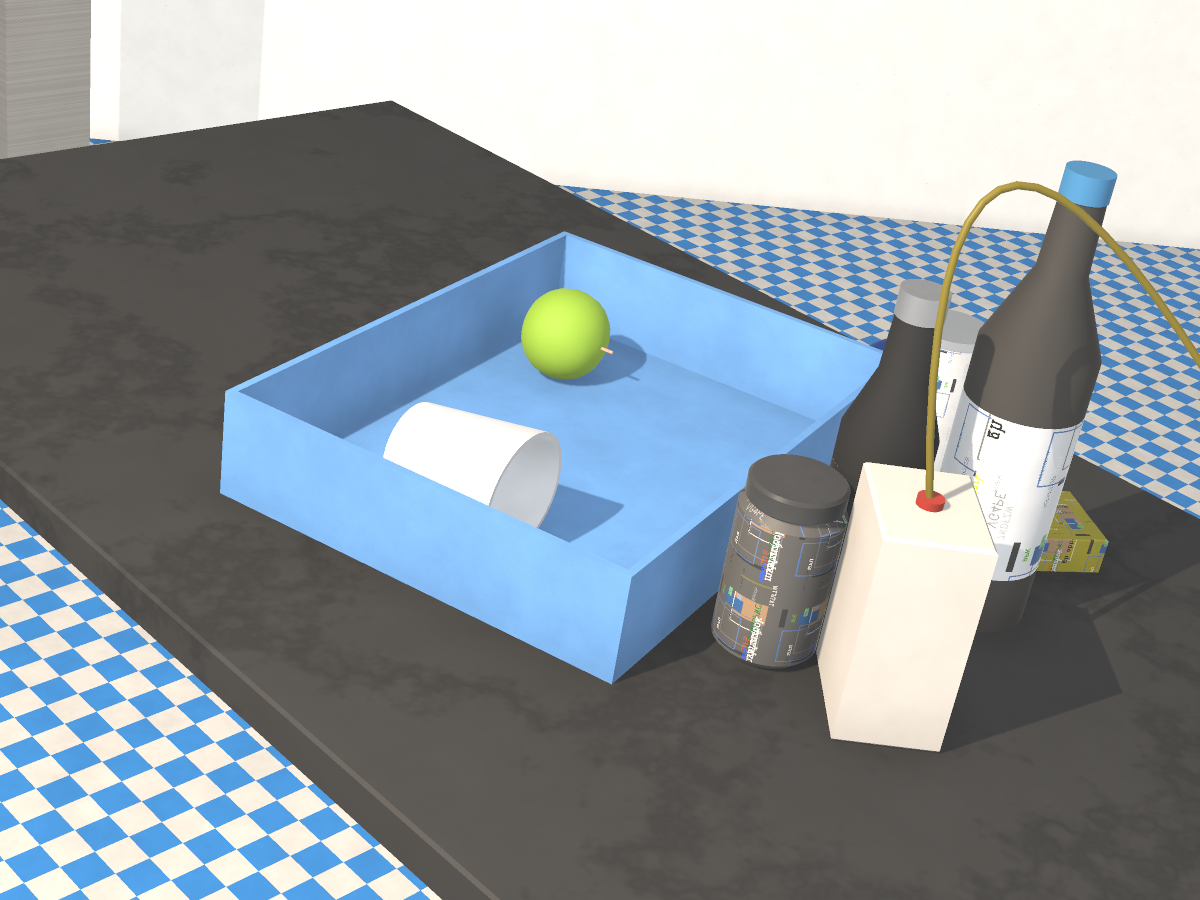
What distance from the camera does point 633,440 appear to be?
4.272 feet

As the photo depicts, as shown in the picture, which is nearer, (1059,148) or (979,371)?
(979,371)

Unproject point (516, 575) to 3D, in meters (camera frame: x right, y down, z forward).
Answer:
(-0.049, 0.074, 1.053)

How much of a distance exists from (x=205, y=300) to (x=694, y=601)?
1.686ft

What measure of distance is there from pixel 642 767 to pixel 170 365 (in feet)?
1.711

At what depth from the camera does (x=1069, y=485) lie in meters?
1.348

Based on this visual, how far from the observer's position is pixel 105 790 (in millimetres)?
2054

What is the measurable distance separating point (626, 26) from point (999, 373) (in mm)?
2857

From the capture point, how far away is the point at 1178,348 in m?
3.664

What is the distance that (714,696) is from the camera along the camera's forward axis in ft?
3.440

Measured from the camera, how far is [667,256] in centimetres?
162.3

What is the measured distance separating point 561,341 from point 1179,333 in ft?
1.596

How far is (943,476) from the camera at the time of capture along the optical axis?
103.2cm

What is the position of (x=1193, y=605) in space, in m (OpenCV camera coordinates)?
(0.404, 0.106, 1.220)

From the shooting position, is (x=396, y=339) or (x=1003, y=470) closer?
(x=1003, y=470)

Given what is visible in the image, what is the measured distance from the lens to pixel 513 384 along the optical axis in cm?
135.1
